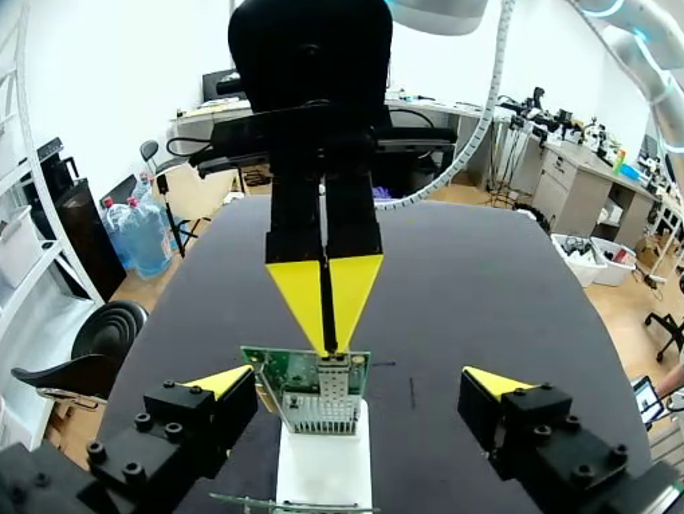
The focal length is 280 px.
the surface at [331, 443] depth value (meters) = 0.204
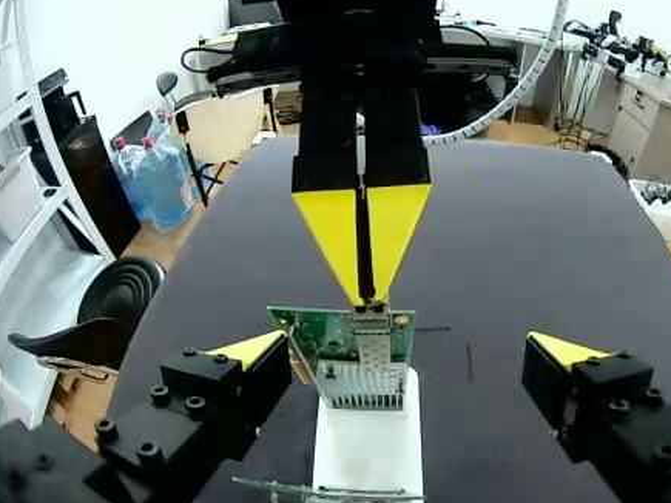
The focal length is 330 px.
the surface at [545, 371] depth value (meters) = 0.082
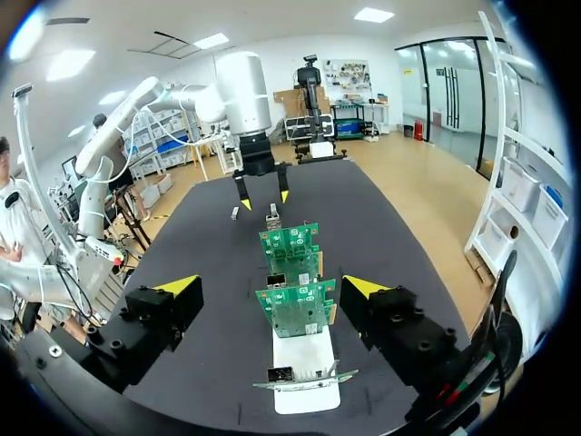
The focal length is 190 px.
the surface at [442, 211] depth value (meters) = 1.340
